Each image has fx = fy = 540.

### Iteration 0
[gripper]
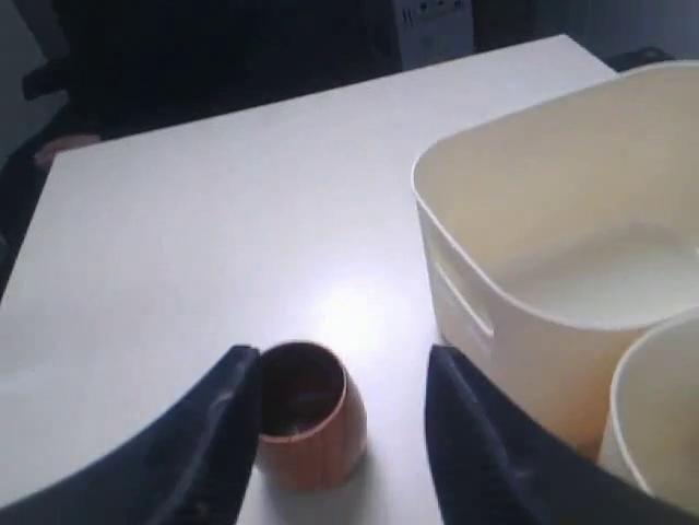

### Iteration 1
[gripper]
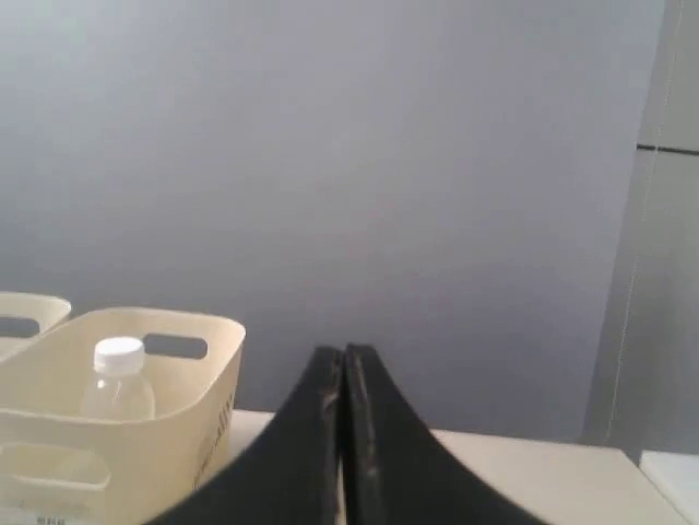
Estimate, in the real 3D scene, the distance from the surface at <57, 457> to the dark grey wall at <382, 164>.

around 56.5 centimeters

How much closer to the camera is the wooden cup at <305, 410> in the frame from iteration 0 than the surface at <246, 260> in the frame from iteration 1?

51.8 centimeters

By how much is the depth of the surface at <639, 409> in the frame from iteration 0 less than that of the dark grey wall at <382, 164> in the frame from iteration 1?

59.4 centimeters

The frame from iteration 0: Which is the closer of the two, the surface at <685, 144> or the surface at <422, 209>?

the surface at <422, 209>

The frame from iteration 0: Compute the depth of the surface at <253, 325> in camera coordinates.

around 45.0 centimeters

